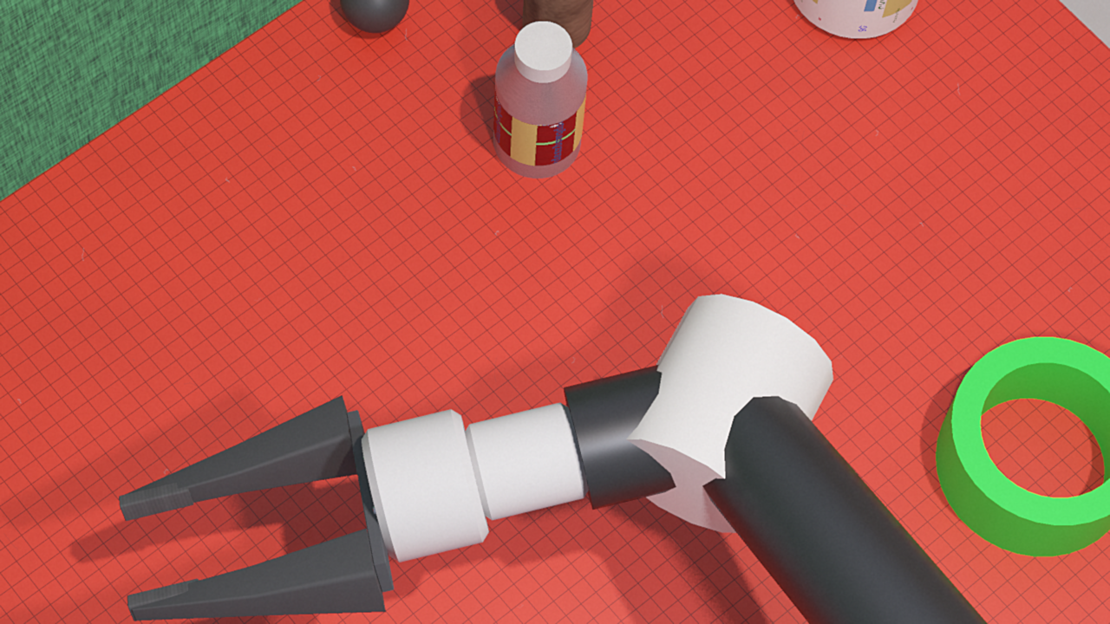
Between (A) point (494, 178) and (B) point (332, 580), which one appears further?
(A) point (494, 178)

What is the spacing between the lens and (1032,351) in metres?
1.328

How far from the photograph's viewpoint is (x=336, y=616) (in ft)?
4.268

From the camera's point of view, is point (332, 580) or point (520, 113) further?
point (520, 113)

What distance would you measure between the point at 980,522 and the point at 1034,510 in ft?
0.128

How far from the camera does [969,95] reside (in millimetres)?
1448

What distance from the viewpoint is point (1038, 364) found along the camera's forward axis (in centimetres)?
132.7

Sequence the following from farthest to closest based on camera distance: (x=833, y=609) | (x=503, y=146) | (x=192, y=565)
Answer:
1. (x=503, y=146)
2. (x=192, y=565)
3. (x=833, y=609)

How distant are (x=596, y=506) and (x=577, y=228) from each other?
10.14 inches

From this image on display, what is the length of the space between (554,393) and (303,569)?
0.247 m

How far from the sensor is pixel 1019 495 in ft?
4.241

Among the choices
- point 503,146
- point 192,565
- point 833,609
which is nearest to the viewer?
point 833,609

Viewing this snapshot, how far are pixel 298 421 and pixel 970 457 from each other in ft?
1.141

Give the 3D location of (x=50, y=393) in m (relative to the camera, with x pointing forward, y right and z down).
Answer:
(1.347, -0.269, 0.044)

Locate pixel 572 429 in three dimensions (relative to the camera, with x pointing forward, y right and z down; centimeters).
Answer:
(117.7, 0.8, 5.5)

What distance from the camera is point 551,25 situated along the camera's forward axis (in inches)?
52.66

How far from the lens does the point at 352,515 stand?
1325 millimetres

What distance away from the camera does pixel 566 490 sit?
1.179 m

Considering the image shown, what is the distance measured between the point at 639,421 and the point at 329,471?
158 mm

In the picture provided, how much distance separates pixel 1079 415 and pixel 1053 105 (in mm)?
194

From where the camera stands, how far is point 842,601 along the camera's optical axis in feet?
3.549

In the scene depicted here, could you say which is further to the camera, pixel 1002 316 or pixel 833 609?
pixel 1002 316

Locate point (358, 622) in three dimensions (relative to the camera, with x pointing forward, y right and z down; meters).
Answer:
(1.300, -0.101, 0.160)
